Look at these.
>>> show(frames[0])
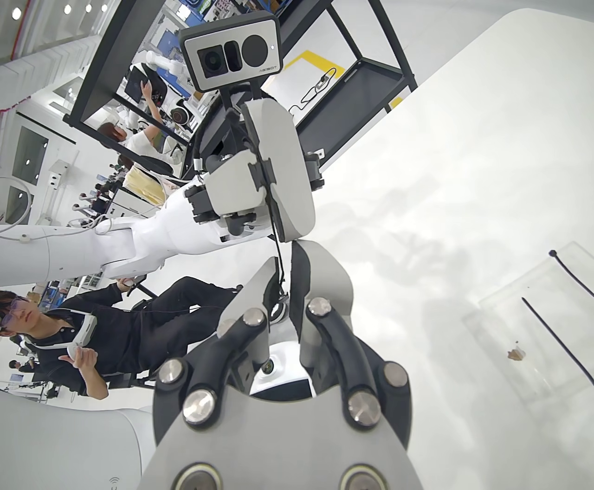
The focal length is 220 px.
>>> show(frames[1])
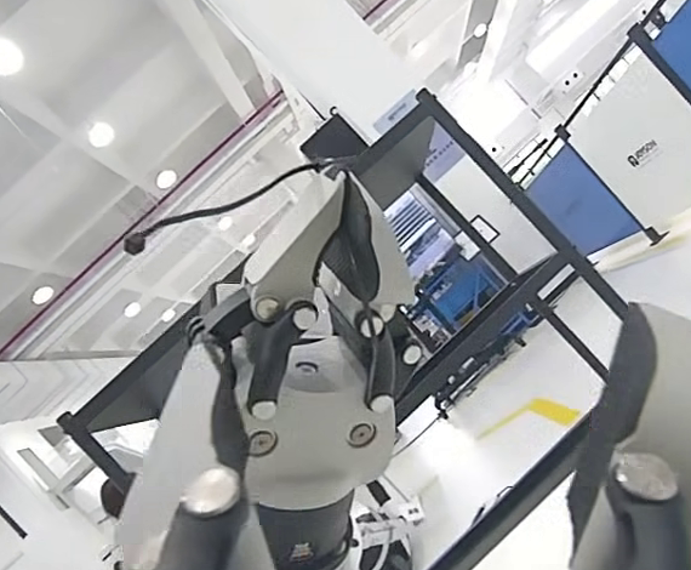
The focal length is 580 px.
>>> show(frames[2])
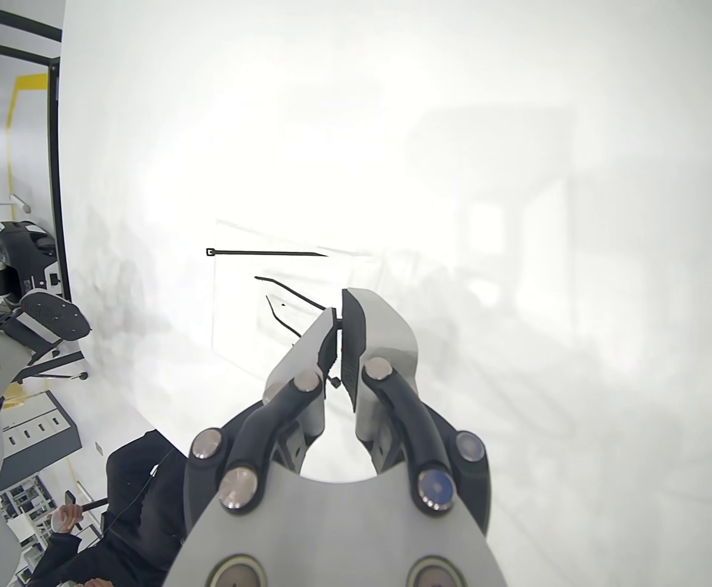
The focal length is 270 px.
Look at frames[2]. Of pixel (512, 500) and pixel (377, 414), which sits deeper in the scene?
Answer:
pixel (512, 500)
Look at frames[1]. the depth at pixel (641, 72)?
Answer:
319.2cm
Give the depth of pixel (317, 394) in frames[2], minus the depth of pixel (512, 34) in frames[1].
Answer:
-488.1cm
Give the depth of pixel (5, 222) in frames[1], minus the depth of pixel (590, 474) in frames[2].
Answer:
389.1cm
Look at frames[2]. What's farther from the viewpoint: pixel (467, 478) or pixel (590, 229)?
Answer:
pixel (590, 229)
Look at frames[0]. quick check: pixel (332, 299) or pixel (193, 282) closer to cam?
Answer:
pixel (332, 299)
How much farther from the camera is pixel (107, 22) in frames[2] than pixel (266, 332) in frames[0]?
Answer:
14.8cm
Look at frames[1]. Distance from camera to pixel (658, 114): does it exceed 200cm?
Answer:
yes
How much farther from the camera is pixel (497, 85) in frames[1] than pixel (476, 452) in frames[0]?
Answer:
474.3cm
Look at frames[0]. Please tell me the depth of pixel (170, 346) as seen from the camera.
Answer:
94.7cm
